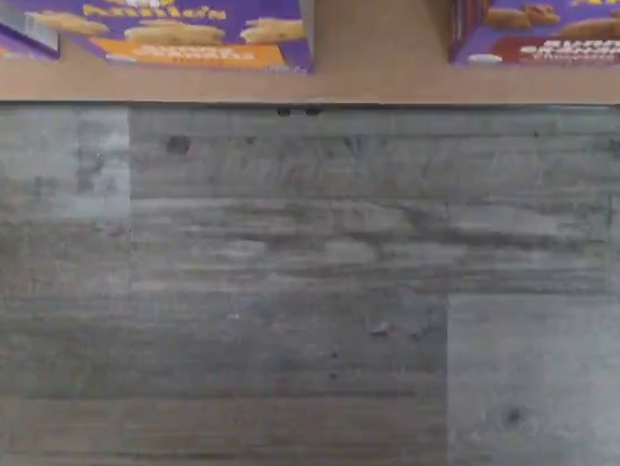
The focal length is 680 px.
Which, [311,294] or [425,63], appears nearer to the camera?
[425,63]

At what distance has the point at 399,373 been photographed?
0.54 m

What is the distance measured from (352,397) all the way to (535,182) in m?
0.22

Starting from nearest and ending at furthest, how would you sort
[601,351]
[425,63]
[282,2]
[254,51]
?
[282,2] → [254,51] → [425,63] → [601,351]

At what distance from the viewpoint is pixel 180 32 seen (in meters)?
0.35

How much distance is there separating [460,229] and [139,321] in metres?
0.26

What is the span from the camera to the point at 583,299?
1.726 feet

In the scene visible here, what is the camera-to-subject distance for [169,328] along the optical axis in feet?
1.78

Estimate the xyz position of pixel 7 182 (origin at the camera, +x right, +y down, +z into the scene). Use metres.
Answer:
(-0.237, -0.039, 0.547)

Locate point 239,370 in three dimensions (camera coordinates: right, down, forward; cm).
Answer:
(-5.6, 10.9, 54.2)

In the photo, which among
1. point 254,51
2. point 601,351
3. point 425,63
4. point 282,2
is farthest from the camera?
point 601,351

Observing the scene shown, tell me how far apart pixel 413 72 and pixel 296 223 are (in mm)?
150

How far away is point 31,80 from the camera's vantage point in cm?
47.1

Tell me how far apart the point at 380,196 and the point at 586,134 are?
0.17 meters

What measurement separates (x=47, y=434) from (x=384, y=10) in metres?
0.41

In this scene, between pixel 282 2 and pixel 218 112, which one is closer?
pixel 282 2

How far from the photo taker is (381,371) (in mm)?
536

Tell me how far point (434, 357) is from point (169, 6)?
0.34m

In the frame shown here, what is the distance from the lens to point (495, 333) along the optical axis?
53.0 centimetres

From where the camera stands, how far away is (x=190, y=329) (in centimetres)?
54.3

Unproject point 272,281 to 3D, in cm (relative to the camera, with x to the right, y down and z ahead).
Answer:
(-3.0, 3.8, 53.8)

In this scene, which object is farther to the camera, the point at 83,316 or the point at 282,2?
the point at 83,316

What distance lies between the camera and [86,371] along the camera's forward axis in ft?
1.80
